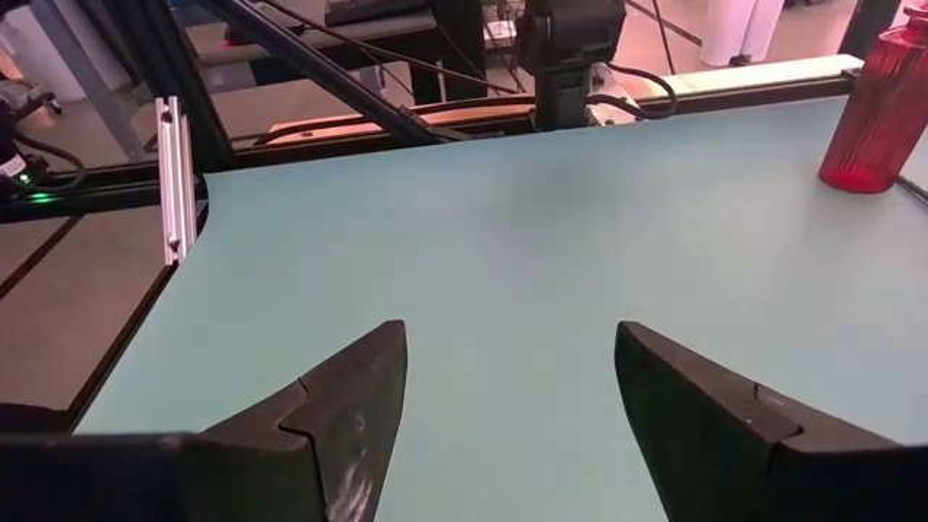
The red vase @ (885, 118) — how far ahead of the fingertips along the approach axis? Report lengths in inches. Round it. 11
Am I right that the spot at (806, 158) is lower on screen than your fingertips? no
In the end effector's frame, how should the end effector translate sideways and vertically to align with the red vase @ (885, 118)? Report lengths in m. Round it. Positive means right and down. (+0.30, -0.04)
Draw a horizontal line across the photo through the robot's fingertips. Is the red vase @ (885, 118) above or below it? above
